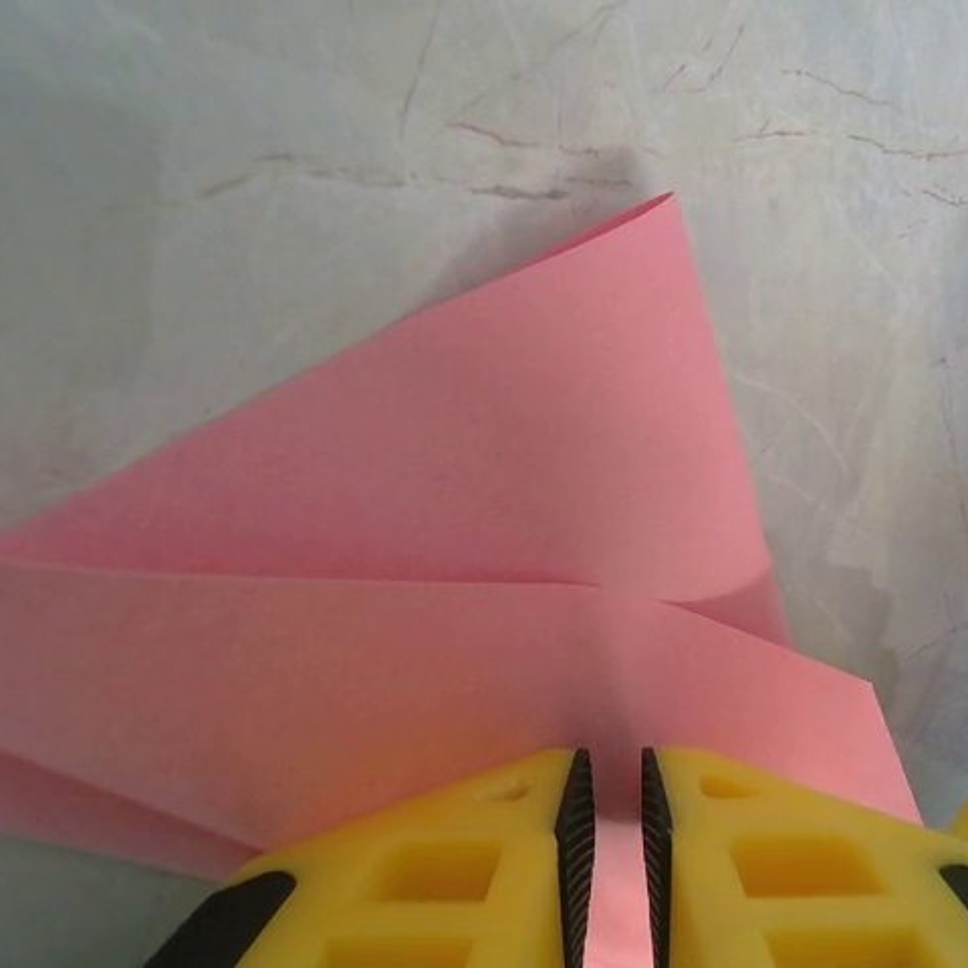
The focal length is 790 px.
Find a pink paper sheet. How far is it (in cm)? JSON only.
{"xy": [396, 579], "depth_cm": 7.1}
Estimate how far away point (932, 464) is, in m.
0.13
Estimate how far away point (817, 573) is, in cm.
11.6
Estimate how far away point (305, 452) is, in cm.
6.4
